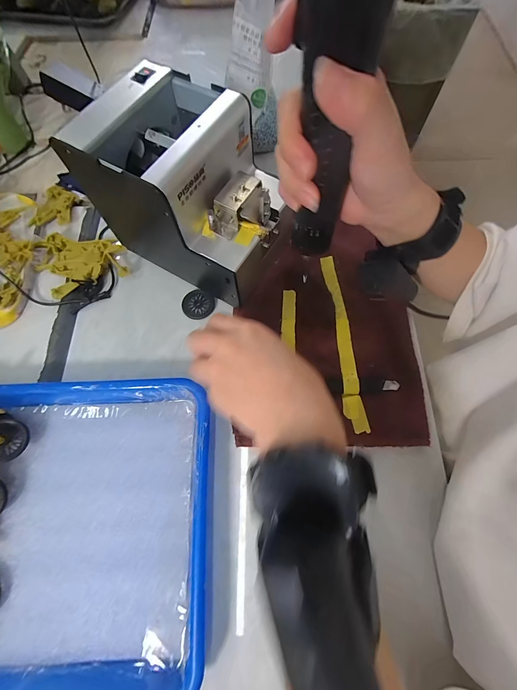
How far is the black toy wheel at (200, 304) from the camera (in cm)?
34.0
